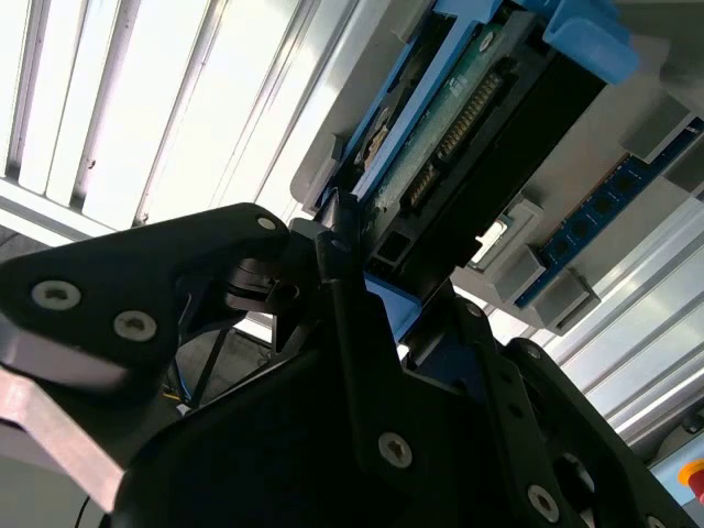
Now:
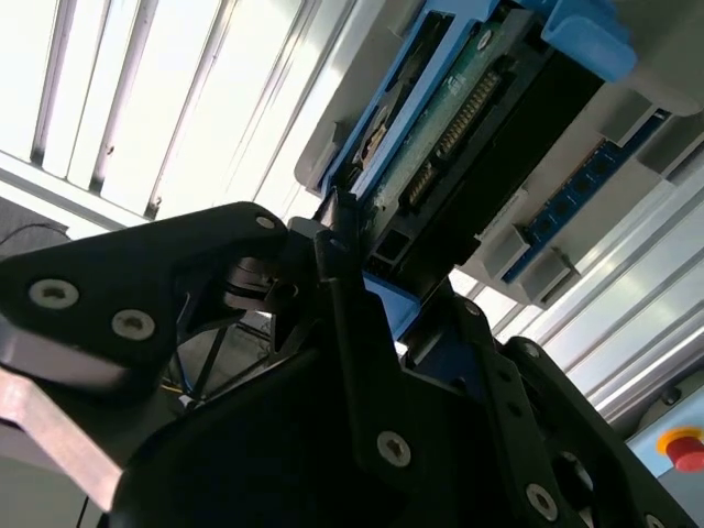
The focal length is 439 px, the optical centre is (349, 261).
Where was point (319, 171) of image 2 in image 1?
[317, 188]
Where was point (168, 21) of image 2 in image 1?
[152, 24]
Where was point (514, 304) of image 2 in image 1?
[526, 326]
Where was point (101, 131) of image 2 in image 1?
[82, 143]
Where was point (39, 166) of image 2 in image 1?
[15, 181]
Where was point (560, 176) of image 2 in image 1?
[579, 192]
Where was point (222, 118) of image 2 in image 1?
[212, 129]
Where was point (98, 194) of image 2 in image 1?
[80, 211]
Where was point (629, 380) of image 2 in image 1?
[648, 404]
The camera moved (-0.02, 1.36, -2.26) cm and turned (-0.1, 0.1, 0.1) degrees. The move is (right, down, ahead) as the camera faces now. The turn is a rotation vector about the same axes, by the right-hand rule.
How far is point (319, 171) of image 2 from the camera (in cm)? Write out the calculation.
Match in image 1: (317, 188)
Lens distortion: small
Corrected for the turn = (317, 188) rotated by (0.1, -0.1, -0.1) degrees = (316, 187)
Disparity in y = 187 - 171 = 16 px
Pixels from centre = 187 - 261 = -74 px
Depth = (focal length * move down - pixels from centre * move ahead) / disparity = (439 * 1.36 - (-74) * (-2.26)) / 16 = (597.04 - 167.24) / 16 = 429.8 / 16 = 26.9 cm
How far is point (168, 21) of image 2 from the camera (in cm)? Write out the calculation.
Match in image 1: (152, 24)
Lens distortion: small
Corrected for the turn = (152, 24) rotated by (0.1, -0.1, -0.1) degrees = (150, 23)
Disparity in x = 150 - 168 = -18 px
Pixels from centre = 150 - 349 = -199 px
Depth = (focal length * move right - pixels from centre * move ahead) / disparity = (439 * (-0.02) - (-199) * (-2.26)) / (-18) = (-8.78 - 449.74) / (-18) = -458.52 / (-18) = 25.5 cm
